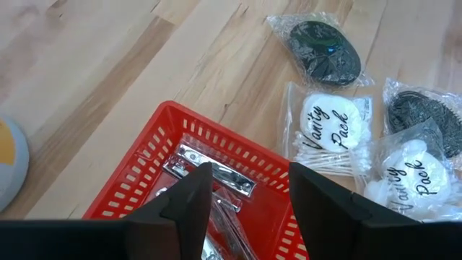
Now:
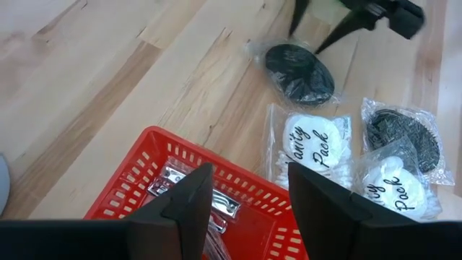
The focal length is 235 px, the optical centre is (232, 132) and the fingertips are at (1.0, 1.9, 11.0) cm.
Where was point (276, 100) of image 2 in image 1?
[295, 78]
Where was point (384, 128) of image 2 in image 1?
[407, 111]
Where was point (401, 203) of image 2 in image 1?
[423, 187]
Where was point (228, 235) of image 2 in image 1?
[243, 214]
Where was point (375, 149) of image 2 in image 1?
[396, 132]
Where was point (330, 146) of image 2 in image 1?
[349, 127]
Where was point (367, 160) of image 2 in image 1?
[388, 143]
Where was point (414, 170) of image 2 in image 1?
[438, 155]
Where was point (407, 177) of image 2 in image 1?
[430, 161]
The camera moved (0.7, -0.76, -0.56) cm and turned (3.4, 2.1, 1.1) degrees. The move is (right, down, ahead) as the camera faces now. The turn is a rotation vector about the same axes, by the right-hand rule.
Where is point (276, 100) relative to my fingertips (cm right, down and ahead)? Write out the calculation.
Match in image 1: (295, 78)
Lens distortion: small
Corrected for the turn = (295, 78) rotated by (-3.4, -2.1, -1.1) degrees = (284, 92)
Parallax in x = 284 - 276 = 8 px, too small to triangulate
Estimated depth ~ 28.3 cm
Right of the camera = (x - centre x) * depth / focal length = (276 - 232) * 28.3 / 235 = 5.3 cm
Down from the camera = (y - centre y) * depth / focal length = (100 - 132) * 28.3 / 235 = -3.9 cm
Offset = (right, down, depth) - fingertips = (5.3, -3.9, 28.3) - (1.0, 1.9, 11.0) = (4.3, -5.8, 17.3) cm
Between the fingers? no
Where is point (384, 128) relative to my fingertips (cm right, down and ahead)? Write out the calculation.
Match in image 1: (407, 111)
Lens distortion: small
Corrected for the turn = (407, 111) rotated by (-3.4, -2.1, -1.1) degrees = (393, 122)
Parallax in x = 393 - 384 = 9 px, too small to triangulate
Estimated depth ~ 27.8 cm
Right of the camera ~ 18.2 cm
Down from the camera ~ -0.4 cm
Offset = (right, down, depth) - fingertips = (18.2, -0.4, 27.8) - (1.0, 1.9, 11.0) = (17.2, -2.3, 16.8) cm
Between the fingers? no
